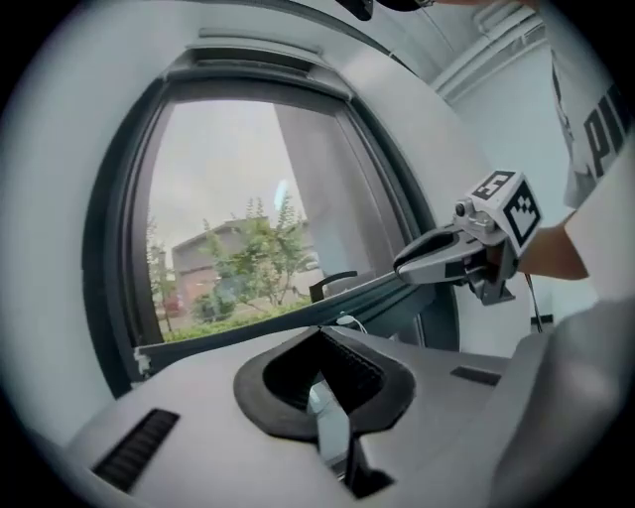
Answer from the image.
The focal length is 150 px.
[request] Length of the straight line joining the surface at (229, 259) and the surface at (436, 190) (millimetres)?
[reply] 598 mm
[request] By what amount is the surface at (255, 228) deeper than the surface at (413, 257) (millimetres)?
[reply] 121 mm
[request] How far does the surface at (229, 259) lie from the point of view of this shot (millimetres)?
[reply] 280 mm
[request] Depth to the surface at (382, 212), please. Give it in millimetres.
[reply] 470 mm
